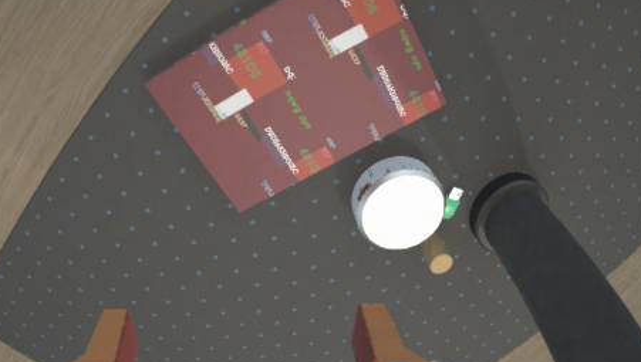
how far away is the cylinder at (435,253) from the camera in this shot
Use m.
0.438 metres
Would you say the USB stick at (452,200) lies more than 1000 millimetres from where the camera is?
no
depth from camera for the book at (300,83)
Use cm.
36.1 centimetres
